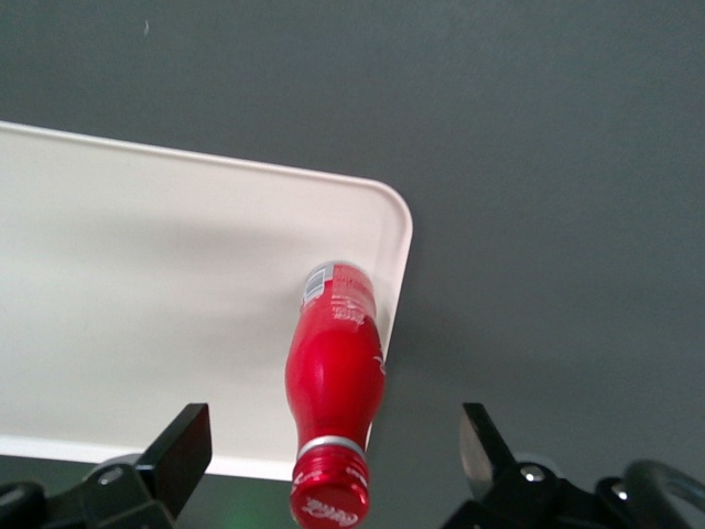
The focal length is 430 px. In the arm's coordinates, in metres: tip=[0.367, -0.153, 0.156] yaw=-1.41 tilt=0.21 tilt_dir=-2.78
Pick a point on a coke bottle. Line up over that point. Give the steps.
Coke bottle: at (334, 369)
Going straight down, the gripper lands at: (332, 337)
Gap right in the image ≈ 0.001 m
Gap up in the image ≈ -0.006 m
Image right, in the arm's axes = (cos(yaw), sin(yaw)) = (cos(-1.41), sin(-1.41)) = (0.160, -0.987)
Image up, in the arm's axes = (-sin(yaw), cos(yaw)) = (0.987, 0.160)
Move = gap right × image right + gap up × image up = 0.001 × (0.160, -0.987) + (-0.006) × (0.987, 0.160) = (-0.006, -0.002) m
Goal = tip + move = (0.367, -0.153) + (-0.006, -0.002) = (0.361, -0.155) m
Distance to move = √((-0.006)² + (-0.002)²) = 0.006 m
Lined up before the move (within 0.02 m)? 0.006 < 0.02, so yes
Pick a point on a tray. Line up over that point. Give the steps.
Tray: at (132, 220)
Going straight down, the gripper lands at: (332, 337)
Gap right in the image ≈ -0.137 m
Gap up in the image ≈ 0.038 m
Image right, in the arm's axes = (cos(yaw), sin(yaw)) = (cos(-1.41), sin(-1.41)) = (0.160, -0.987)
Image up, in the arm's axes = (-sin(yaw), cos(yaw)) = (0.987, 0.160)
Move = gap right × image right + gap up × image up = -0.137 × (0.160, -0.987) + 0.038 × (0.987, 0.160) = (0.016, 0.141) m
Goal = tip + move = (0.367, -0.153) + (0.016, 0.141) = (0.383, -0.012) m
Distance to move = √(0.016² + 0.141²) = 0.142 m
Lined up before the move (within 0.02 m)? 0.142 ≥ 0.02, so no
